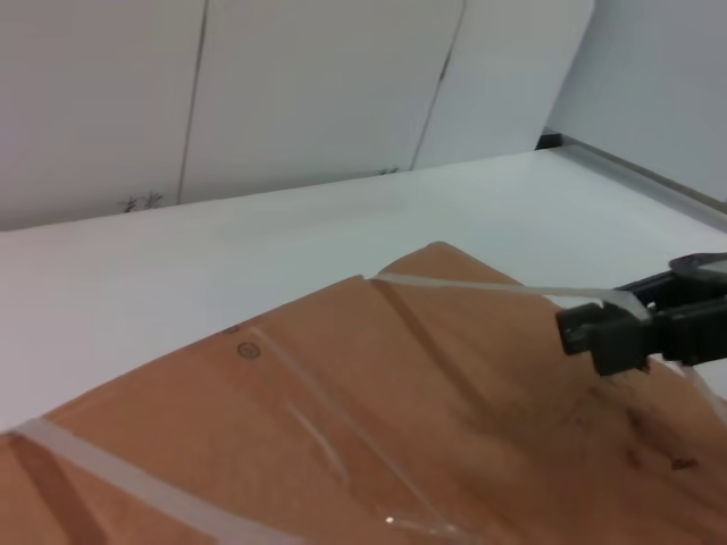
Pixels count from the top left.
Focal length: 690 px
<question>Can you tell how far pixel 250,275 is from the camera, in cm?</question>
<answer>65.8</answer>
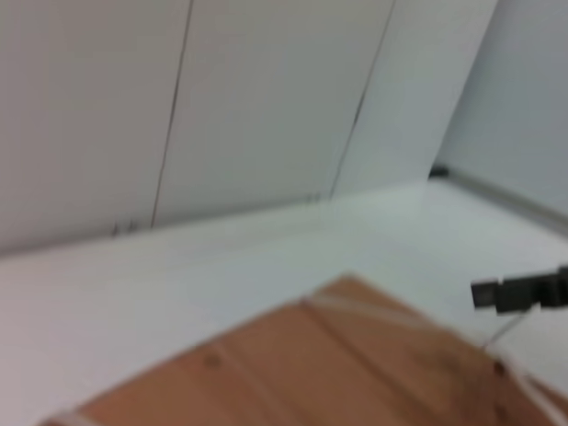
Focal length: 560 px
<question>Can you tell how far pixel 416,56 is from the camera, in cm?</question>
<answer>103.0</answer>
